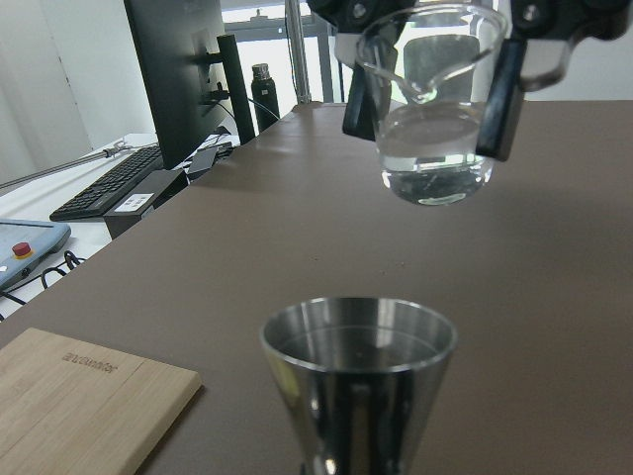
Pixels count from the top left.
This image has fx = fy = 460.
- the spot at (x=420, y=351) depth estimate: 19 cm
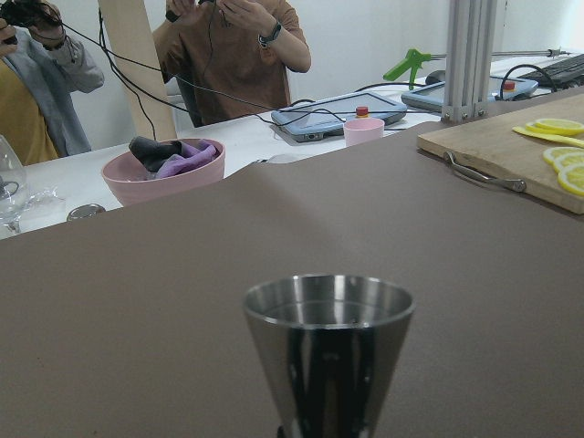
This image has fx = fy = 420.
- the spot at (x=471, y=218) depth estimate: 40 cm
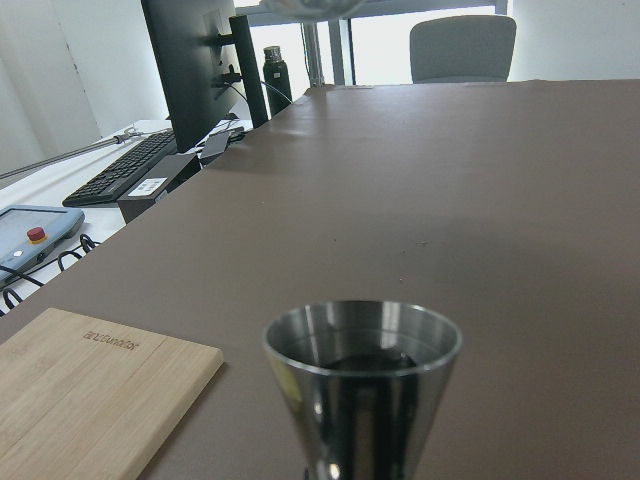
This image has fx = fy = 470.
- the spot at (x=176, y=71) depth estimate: 85 cm
